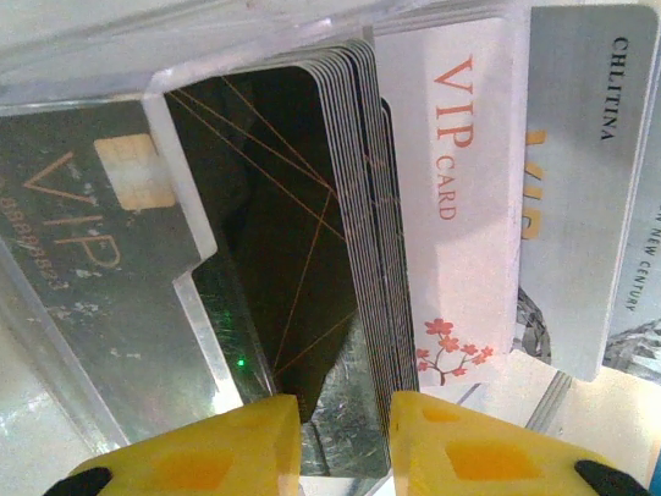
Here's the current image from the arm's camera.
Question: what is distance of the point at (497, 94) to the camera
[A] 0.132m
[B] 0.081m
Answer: [B]

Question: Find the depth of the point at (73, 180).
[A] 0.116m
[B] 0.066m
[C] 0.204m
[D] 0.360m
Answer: [B]

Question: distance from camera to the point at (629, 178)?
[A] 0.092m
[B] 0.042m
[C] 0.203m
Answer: [A]

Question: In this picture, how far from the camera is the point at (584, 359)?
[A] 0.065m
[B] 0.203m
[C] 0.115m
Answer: [C]

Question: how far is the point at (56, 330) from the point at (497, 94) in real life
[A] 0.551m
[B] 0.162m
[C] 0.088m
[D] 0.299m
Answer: [C]

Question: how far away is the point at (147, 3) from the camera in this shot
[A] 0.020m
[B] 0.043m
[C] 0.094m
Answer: [C]

